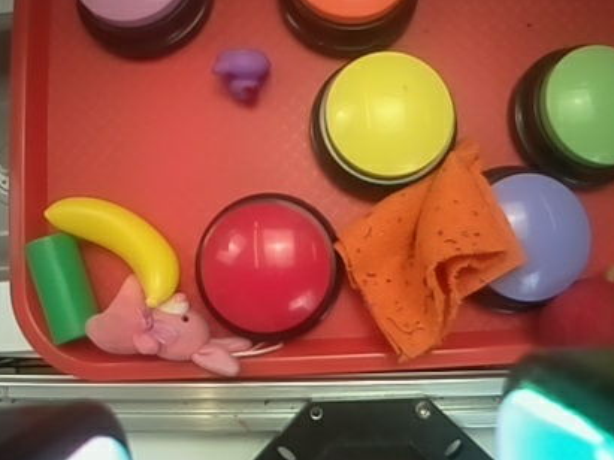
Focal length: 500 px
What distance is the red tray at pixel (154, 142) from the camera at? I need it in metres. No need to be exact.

0.30

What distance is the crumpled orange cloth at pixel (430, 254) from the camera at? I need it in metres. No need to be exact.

0.25

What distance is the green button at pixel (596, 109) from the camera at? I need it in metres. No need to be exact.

0.27

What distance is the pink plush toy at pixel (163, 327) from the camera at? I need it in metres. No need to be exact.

0.27

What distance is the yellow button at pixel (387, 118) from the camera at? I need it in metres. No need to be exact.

0.27

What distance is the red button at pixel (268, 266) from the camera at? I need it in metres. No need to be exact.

0.27

